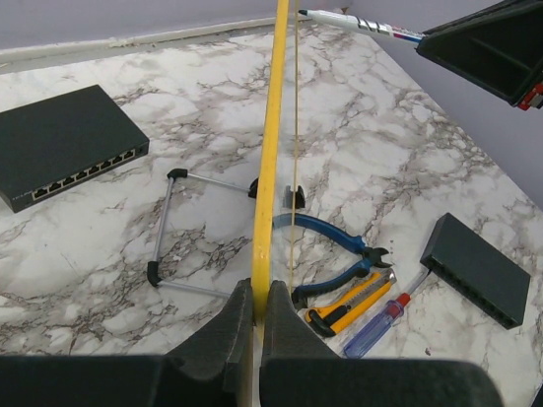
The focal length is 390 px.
(1) Quick one: in the image, is the marker @ (x=347, y=22) down or up from the screwdriver @ (x=371, y=334)?
Solution: up
(2) In which horizontal direction in the image should the gripper be moved to line up with the screwdriver @ (x=371, y=334)?
Solution: right
(3) Is your hand currently to the left of the marker @ (x=347, y=22)? (yes/no)
Solution: yes
(4) Would the fingertips go beyond being level with the screwdriver @ (x=371, y=334) if the gripper moved 2.5 in the way it points? (yes/no)
Solution: no
(5) The screwdriver @ (x=371, y=334) is the target. Does the marker @ (x=347, y=22) need to go farther from the camera or closer to it to reach it? Answer with one word.
Solution: farther
